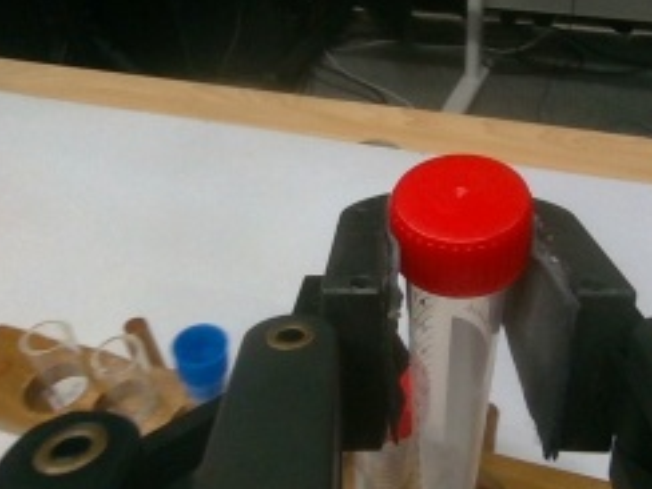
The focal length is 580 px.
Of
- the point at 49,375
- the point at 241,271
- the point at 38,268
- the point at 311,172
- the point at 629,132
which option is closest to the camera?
the point at 49,375

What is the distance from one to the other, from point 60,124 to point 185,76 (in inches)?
48.63

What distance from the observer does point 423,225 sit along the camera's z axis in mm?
74

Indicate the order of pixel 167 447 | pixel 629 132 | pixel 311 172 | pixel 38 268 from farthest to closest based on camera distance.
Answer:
pixel 629 132
pixel 311 172
pixel 38 268
pixel 167 447

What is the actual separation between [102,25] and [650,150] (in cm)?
160.4

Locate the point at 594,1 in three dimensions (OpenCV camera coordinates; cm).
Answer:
(75.1, -68.2, 151.5)

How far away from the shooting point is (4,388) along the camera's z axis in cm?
22.4

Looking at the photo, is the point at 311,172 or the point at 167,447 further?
the point at 311,172

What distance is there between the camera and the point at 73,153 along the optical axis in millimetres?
512

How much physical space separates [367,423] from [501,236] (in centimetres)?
3.0

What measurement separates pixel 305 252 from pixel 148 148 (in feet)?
0.664

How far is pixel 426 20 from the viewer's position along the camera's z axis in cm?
219.4

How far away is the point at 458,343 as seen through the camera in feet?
0.297

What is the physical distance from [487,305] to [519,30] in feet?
7.279

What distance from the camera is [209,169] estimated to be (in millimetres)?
469

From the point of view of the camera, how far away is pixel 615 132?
1.505 meters

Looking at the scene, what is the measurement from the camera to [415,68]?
1.905 meters

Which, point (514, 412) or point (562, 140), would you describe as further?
point (562, 140)

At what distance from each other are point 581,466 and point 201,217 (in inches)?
11.48

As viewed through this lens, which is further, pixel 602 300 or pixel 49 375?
pixel 49 375

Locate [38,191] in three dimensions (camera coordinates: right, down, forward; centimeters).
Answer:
(-22.0, -4.2, 47.6)

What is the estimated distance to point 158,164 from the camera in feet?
1.590

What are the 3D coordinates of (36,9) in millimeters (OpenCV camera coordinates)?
(-757, -622, 1591)
